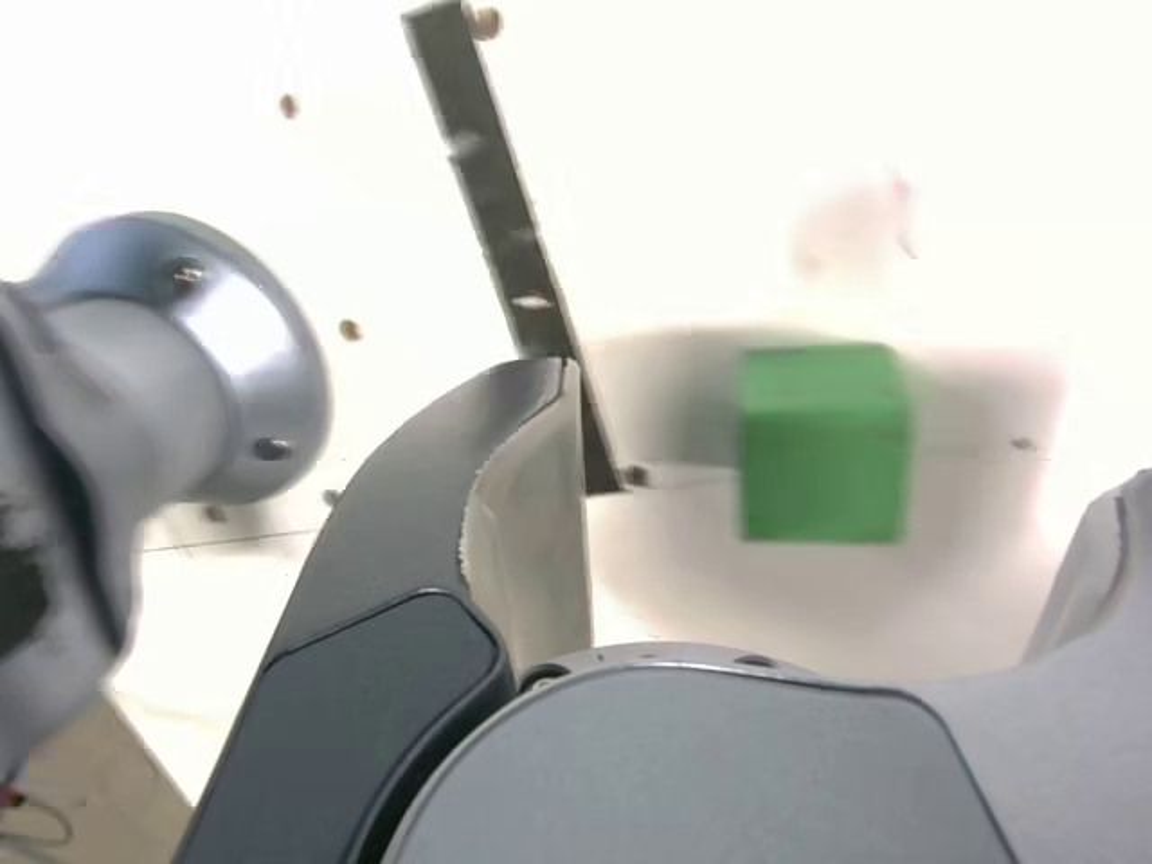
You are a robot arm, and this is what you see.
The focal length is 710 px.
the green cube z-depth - 16.6 centimeters
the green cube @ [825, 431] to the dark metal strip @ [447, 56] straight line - 13.5 centimeters
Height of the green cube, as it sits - 4.0 centimeters
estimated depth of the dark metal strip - 18.2 centimeters
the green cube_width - 3.9 centimeters
